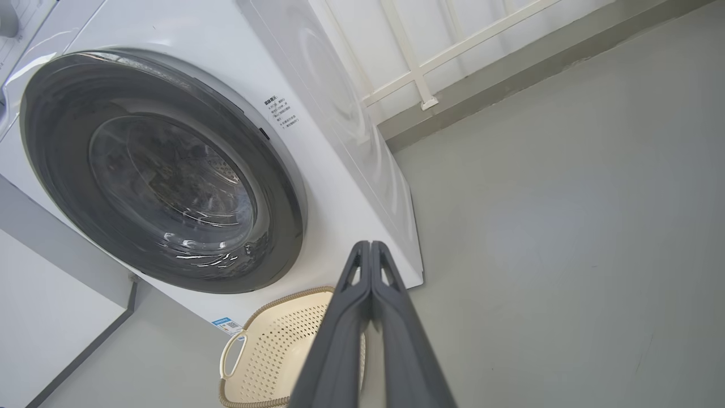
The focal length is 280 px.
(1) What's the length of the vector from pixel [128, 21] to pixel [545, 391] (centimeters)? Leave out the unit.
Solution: 73.4
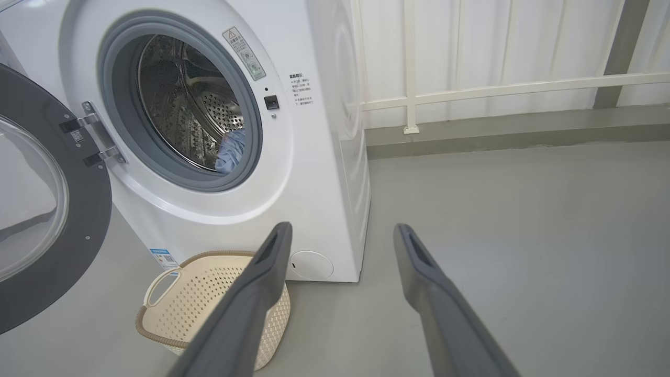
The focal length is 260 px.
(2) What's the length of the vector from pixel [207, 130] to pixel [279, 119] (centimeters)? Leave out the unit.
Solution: 46.6
